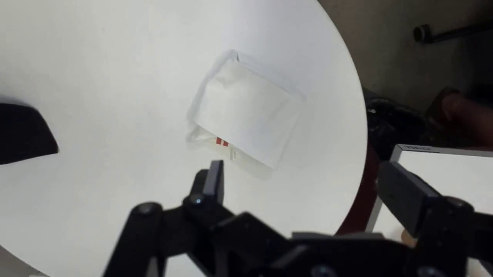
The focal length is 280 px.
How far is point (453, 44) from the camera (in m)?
1.054
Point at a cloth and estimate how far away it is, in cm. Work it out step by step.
Position in the image: (246, 111)
Endpoints: (198, 88), (291, 135)
Apparent span = √((291 − 198)² + (135 − 88)²) = 104 px
True span ≈ 19.1 cm
Distance = focal length × true span / apparent span = 280 × 19.1 / 104 = 51.4 cm
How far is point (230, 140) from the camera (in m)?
0.524
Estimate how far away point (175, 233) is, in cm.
11.1
